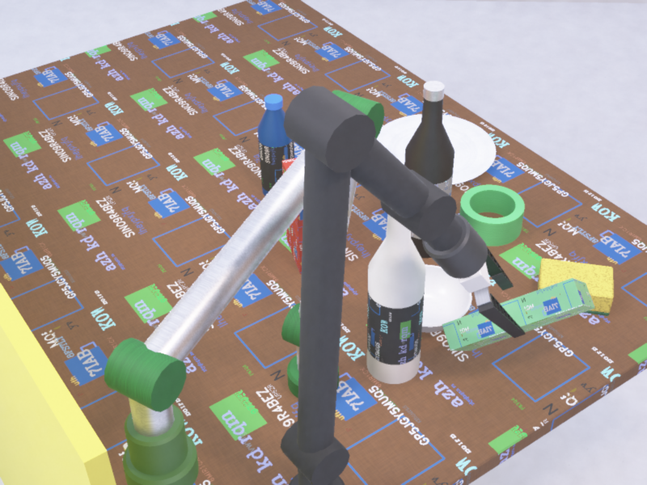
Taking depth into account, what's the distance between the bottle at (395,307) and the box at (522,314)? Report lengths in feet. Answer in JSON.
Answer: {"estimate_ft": 0.5}
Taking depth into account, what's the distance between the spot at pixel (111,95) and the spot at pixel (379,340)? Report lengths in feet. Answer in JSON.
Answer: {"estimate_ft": 3.1}
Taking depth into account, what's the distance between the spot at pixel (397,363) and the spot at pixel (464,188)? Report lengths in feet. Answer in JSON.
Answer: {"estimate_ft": 1.6}
